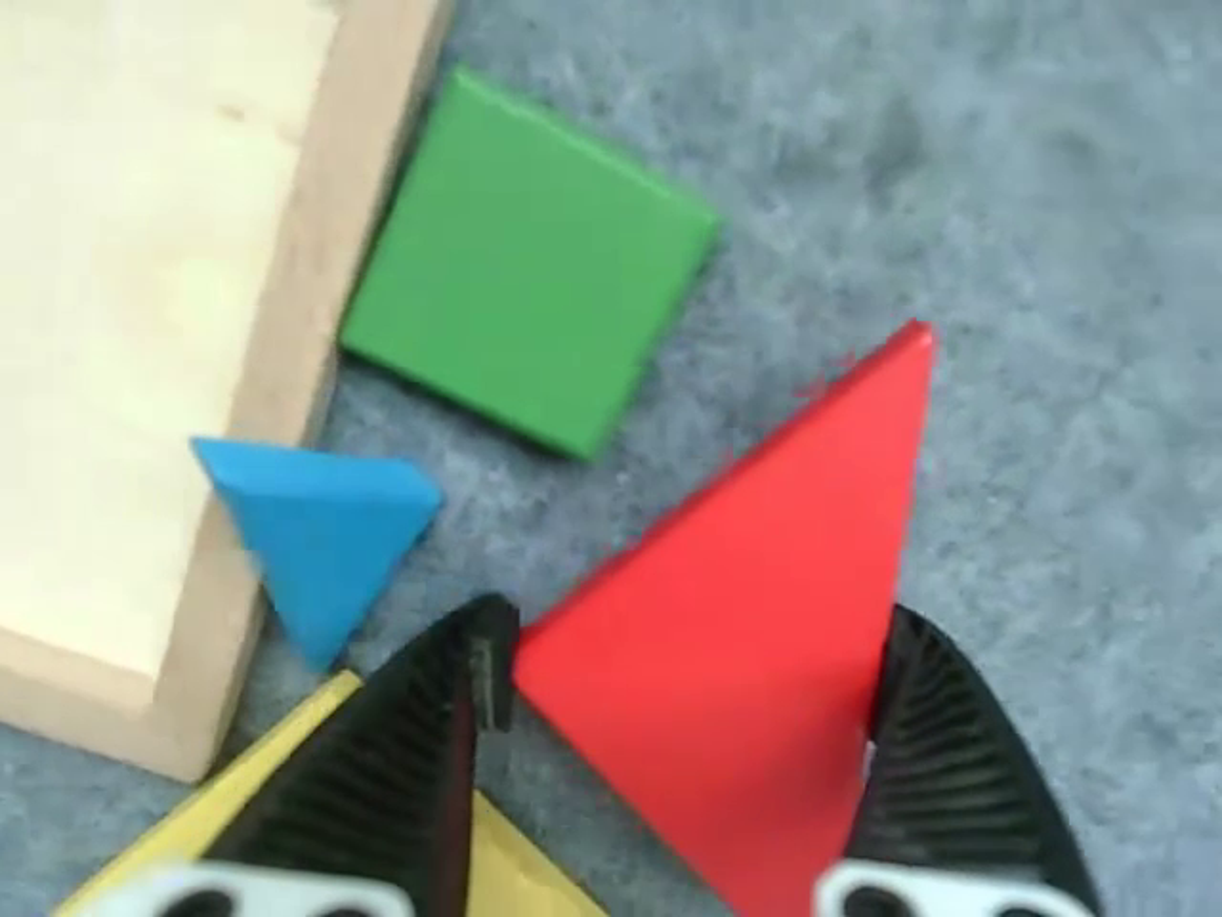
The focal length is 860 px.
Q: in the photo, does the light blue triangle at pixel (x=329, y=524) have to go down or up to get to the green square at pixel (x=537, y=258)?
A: up
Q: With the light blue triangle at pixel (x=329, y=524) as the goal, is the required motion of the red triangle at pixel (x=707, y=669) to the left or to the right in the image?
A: left
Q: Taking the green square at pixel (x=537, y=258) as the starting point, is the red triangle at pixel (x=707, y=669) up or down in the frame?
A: down
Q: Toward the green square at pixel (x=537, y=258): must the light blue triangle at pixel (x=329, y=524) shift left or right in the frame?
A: right
